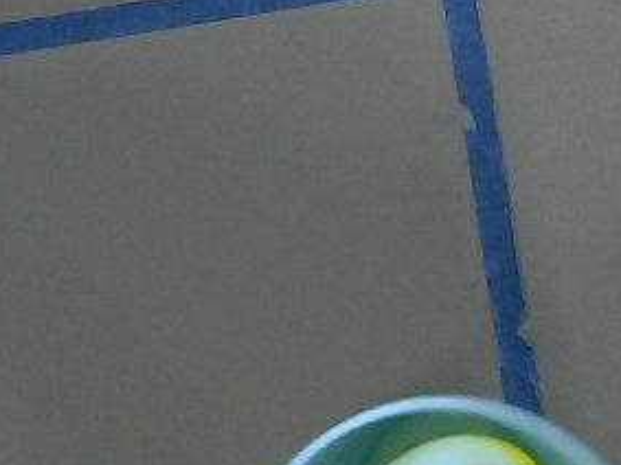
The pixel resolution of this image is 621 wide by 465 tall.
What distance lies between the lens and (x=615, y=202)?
10.55 inches

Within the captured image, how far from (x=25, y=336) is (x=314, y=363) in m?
0.082

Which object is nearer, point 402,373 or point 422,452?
point 422,452

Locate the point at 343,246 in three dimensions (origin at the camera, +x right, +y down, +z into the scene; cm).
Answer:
(0.9, 0.4, 27.8)

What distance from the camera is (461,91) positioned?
27.6cm

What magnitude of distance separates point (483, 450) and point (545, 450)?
3.5 centimetres

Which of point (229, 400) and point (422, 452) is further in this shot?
point (229, 400)

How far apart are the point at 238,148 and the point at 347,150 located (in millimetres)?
31

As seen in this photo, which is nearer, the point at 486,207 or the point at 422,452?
the point at 422,452

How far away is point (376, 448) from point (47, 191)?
117 mm

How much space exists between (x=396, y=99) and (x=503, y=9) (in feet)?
0.128

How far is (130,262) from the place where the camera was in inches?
11.31

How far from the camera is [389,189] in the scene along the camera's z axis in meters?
0.277

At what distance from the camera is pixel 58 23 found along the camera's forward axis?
295 mm

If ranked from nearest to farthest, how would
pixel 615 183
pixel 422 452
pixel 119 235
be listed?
pixel 422 452 < pixel 615 183 < pixel 119 235

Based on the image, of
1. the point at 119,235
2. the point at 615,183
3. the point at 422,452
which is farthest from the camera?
the point at 119,235

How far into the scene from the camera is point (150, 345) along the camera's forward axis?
28.5cm

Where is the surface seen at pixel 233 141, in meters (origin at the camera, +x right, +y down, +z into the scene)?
(-0.022, -0.026, 0.285)

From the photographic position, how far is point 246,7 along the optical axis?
28.7cm

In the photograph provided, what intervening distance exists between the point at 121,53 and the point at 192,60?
0.021 meters

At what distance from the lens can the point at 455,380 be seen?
0.271 metres

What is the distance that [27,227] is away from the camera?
0.960 ft

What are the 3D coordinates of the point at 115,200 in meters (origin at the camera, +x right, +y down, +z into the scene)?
(-0.055, -0.009, 0.289)
